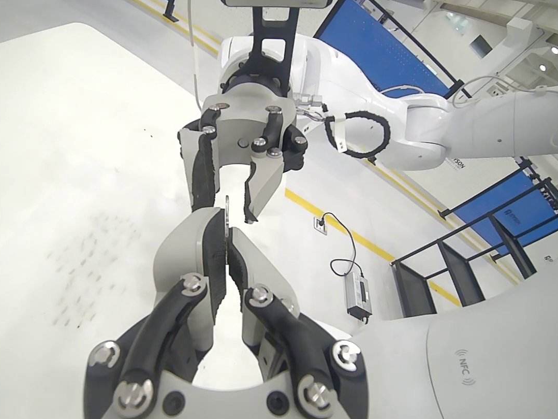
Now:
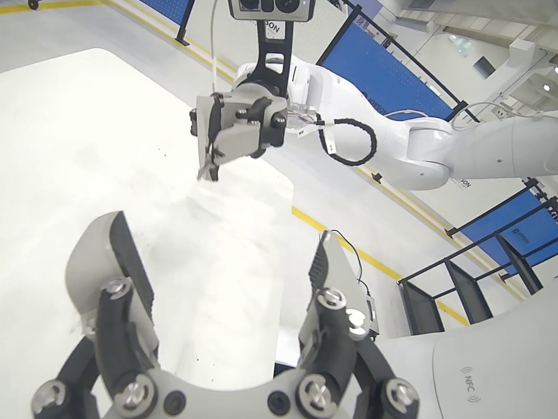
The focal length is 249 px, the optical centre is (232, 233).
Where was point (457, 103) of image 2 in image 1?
[454, 83]
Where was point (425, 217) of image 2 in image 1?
[418, 199]
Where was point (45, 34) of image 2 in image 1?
[26, 12]
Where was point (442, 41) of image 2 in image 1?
[439, 19]
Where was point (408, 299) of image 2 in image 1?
[400, 280]
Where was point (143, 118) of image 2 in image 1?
[127, 97]
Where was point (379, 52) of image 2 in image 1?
[375, 28]
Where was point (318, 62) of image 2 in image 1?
[314, 35]
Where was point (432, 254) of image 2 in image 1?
[425, 235]
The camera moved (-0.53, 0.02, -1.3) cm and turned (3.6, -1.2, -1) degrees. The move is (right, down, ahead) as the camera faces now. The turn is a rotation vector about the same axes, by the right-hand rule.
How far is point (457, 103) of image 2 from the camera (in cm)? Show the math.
In image 1: (454, 83)
Lens distortion: too large to triangulate
Depth by eye ≈ 265.3 cm
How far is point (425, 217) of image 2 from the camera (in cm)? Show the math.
In image 1: (418, 199)
Lens distortion: too large to triangulate
Depth by eye ≈ 368.3 cm
